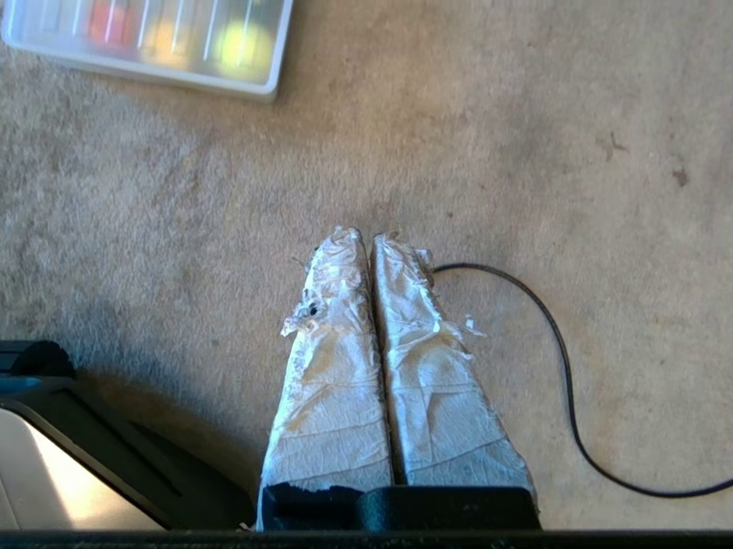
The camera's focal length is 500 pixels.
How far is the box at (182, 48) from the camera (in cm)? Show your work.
True size ≈ 26.1 cm
Edges: (14, 48), (285, 48)
Size in the image = 285 − 14 = 271 px
Distance from the camera = focal length × true size / size in the image = 500 × 26.1 / 271 = 48.2 cm
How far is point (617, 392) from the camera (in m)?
0.58
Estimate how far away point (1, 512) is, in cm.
33.6
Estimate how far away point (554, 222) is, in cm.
56.4
